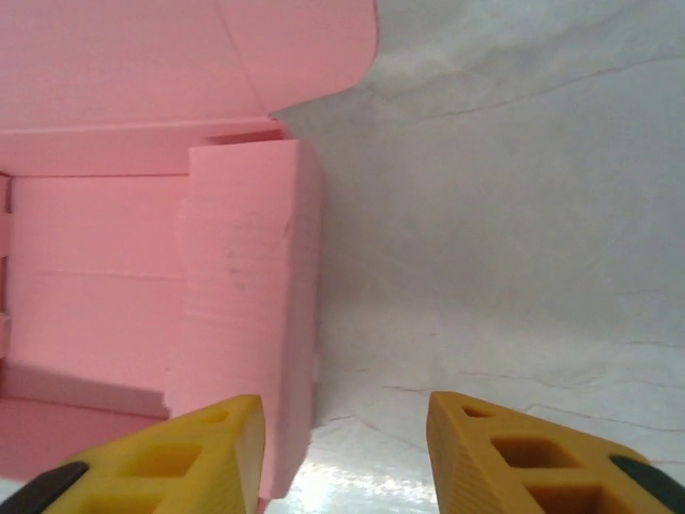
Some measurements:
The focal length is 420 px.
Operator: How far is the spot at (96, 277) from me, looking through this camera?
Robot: approx. 180 mm
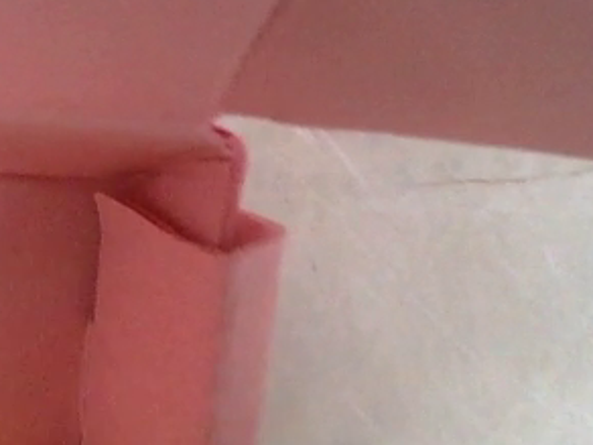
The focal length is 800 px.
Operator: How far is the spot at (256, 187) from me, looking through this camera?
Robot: approx. 99 mm
